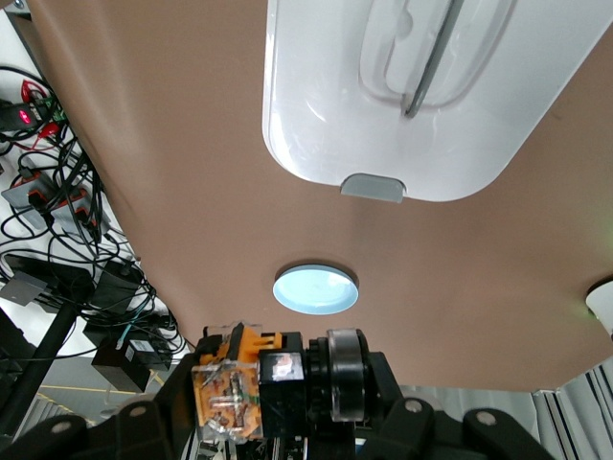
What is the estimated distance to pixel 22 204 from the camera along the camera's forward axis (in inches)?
24.69

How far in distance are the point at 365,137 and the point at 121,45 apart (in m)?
0.32

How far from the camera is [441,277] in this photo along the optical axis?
750mm

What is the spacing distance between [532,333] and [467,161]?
0.75 meters

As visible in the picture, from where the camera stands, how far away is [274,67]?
295 mm

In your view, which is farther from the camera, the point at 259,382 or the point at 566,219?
the point at 566,219

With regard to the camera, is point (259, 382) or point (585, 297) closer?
point (259, 382)

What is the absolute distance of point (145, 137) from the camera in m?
0.54

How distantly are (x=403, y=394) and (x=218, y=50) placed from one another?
0.44m

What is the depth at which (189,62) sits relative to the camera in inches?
17.69

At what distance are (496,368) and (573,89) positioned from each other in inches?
34.24

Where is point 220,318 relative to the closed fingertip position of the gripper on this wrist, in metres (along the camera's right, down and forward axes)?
(-0.215, 0.164, 0.788)

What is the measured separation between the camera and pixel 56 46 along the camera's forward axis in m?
0.44

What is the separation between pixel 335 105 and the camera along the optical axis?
314 millimetres

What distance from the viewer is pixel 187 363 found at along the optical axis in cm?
14.2

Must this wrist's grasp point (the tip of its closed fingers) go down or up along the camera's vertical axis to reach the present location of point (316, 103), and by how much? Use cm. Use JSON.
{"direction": "up", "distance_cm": 16.8}

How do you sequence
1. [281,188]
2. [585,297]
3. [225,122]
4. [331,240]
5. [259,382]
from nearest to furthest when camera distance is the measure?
1. [259,382]
2. [225,122]
3. [281,188]
4. [331,240]
5. [585,297]

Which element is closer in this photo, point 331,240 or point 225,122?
point 225,122

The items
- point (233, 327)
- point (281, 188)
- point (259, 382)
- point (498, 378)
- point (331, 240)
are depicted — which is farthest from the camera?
point (498, 378)

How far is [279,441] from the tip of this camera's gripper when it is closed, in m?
0.03

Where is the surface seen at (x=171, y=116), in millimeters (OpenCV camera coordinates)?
(-188, -158, 508)

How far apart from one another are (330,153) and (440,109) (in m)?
0.10

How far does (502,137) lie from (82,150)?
0.58 m

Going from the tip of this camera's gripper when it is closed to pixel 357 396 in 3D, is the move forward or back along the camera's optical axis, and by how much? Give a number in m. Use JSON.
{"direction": "back", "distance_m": 0.031}

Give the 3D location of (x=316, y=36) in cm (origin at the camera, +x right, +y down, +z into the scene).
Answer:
(0.6, -14.5, 27.4)

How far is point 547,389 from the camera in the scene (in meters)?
1.16

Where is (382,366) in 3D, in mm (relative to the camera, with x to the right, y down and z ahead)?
(28, 51, 139)
